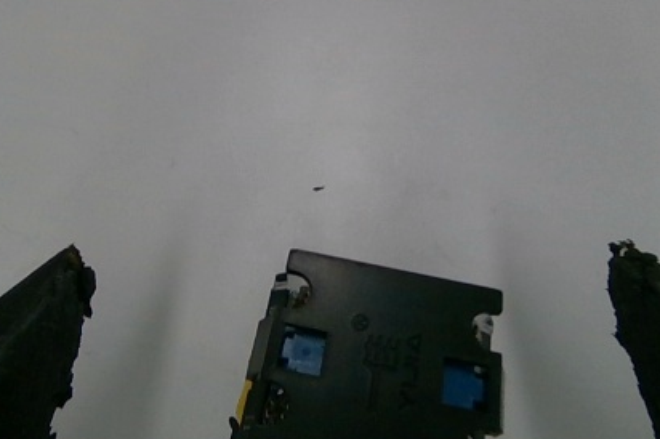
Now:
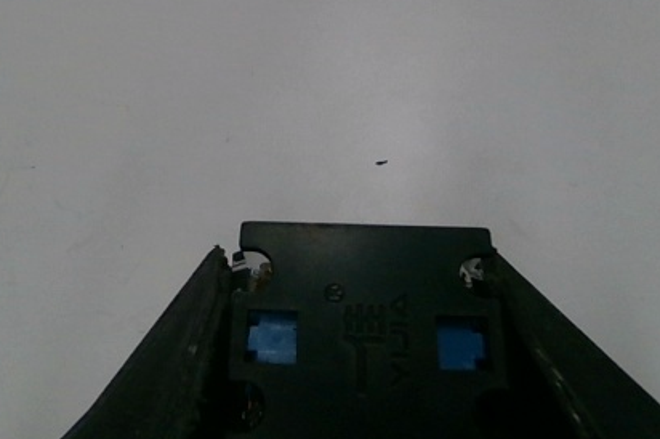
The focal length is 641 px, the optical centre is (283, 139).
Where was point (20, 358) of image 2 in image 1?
out of view
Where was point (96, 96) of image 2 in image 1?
[44, 119]
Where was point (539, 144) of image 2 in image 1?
[464, 172]
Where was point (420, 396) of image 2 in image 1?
moved
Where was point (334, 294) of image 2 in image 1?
moved
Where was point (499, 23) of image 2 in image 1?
[431, 53]
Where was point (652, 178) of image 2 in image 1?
[564, 205]
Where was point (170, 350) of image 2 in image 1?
on the gripper
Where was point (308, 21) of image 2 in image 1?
[252, 48]
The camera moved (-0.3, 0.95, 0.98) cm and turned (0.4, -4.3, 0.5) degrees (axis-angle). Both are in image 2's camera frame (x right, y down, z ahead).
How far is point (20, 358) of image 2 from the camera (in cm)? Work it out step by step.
Match in image 1: out of view, so can't triangulate
Depth by eye ~ 16.3 cm
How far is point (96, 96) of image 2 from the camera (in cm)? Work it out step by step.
Match in image 1: (44, 119)
Lens distortion: small
Corrected for the turn = (44, 119) rotated by (-0.4, 4.3, -0.5) degrees = (97, 126)
Shift in y = 126 - 96 = 30 px
Pixels from centre = 126 - 139 = -13 px
Depth = (focal length * move down - pixels from centre * move ahead) / shift = (641 * 0.95 - (-13) * 0.98) / 30 = (608.95 - (-12.74)) / 30 = 621.69 / 30 = 20.7 cm
